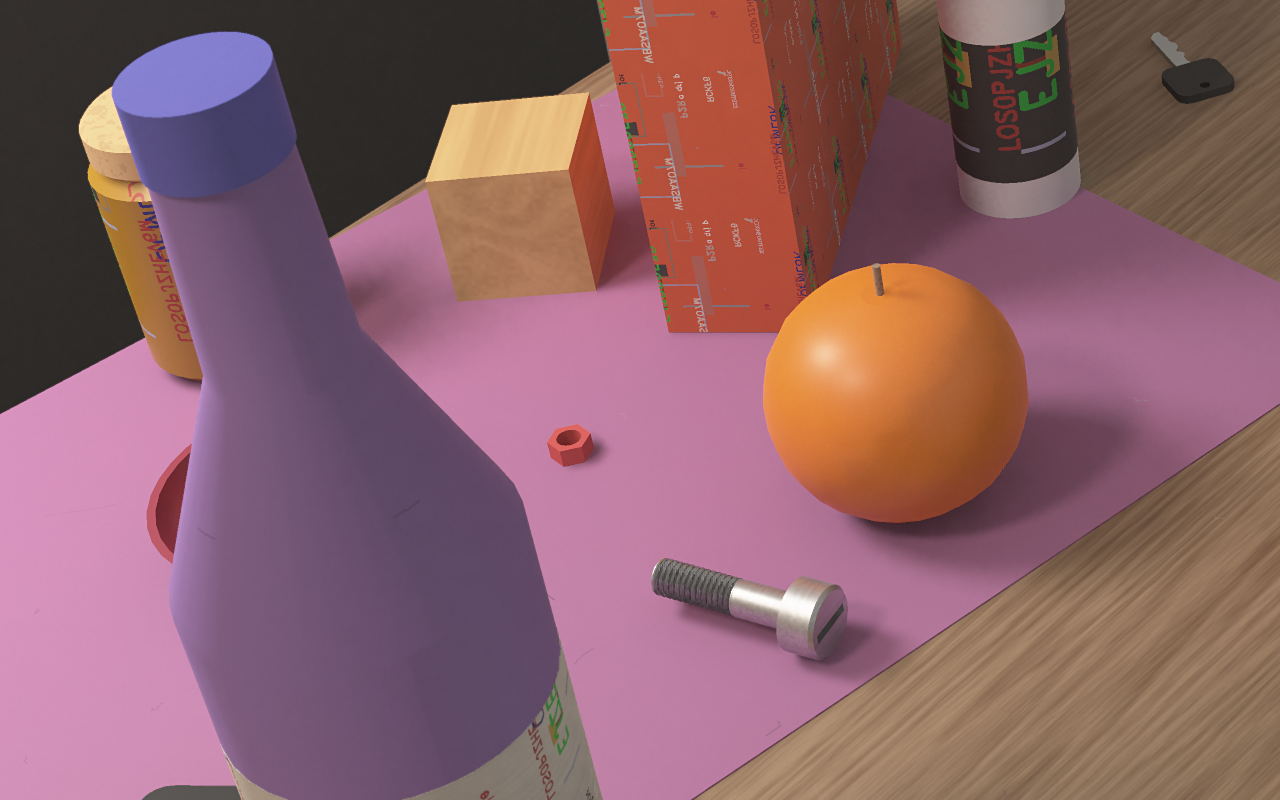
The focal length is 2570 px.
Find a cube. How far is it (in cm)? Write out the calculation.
Location: (522, 197)
Edge pixels: (511, 100), (529, 295)
Size in pixels = sqrt((529 - 511)**2 + (295 - 100)**2) = 196 px
Physical size ~ 7.3 cm
Depth = focal length * physical size / size in pixels = 2570 * 7.3 / 196 = 95.7 cm
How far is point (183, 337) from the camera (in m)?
0.911
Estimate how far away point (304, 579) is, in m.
0.499
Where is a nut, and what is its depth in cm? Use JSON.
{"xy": [570, 445], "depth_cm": 84.9}
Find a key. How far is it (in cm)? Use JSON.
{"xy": [1191, 74], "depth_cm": 97.2}
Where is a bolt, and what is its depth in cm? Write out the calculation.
Location: (790, 612)
Edge pixels: (652, 572), (844, 627)
Size in pixels = sqrt((844 - 652)**2 + (627 - 572)**2) = 200 px
Physical size ~ 6.2 cm
Depth = focal length * physical size / size in pixels = 2570 * 6.2 / 200 = 79.7 cm
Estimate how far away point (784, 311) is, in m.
0.884
